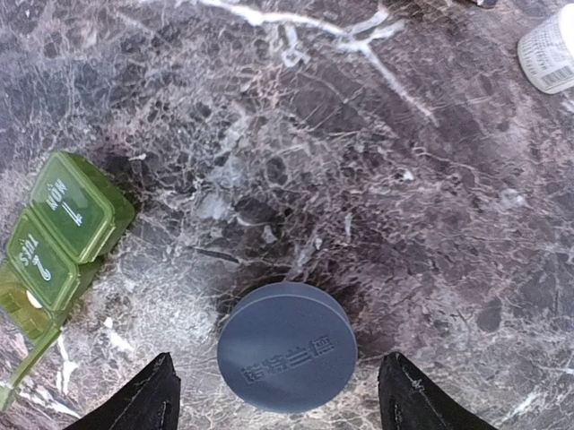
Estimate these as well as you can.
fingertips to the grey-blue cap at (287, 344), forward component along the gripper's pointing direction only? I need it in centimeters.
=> 1.0cm or so.
